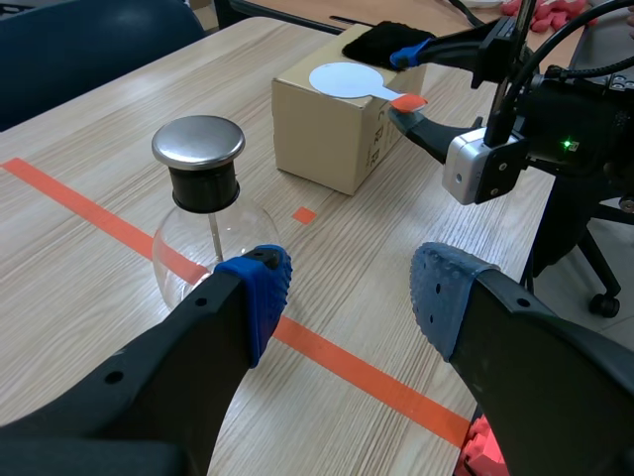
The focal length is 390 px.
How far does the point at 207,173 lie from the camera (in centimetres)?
21.1

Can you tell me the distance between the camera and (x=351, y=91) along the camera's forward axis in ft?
1.15

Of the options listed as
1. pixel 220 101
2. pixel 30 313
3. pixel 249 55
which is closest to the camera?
pixel 30 313

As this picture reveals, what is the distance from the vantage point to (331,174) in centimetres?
40.3

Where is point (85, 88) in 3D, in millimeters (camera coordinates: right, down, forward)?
(-341, -229, 560)

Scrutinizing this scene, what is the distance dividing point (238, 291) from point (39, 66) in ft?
2.01

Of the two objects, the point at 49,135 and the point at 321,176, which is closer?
the point at 321,176

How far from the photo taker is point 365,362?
11.44 inches

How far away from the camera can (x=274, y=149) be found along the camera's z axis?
425 millimetres

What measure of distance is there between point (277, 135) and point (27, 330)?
281mm

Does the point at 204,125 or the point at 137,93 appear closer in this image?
the point at 204,125

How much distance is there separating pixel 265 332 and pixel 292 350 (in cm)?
17.6

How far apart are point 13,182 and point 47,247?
0.387ft

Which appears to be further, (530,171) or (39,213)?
(530,171)

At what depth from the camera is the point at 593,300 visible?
3.892ft

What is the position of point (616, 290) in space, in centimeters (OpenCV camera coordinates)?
(89.7, 13.3, 116.6)

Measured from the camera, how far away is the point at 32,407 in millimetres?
263

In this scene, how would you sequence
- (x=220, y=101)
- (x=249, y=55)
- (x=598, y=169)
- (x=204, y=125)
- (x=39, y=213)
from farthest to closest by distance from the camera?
(x=249, y=55) > (x=220, y=101) > (x=39, y=213) > (x=598, y=169) > (x=204, y=125)

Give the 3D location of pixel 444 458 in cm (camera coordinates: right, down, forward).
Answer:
(8.0, 13.7, 24.8)

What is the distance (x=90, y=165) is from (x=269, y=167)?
201 mm

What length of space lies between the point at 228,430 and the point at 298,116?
0.28 meters

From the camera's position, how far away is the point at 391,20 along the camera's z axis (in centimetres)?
73.7

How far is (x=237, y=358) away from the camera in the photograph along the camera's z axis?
4.51 inches
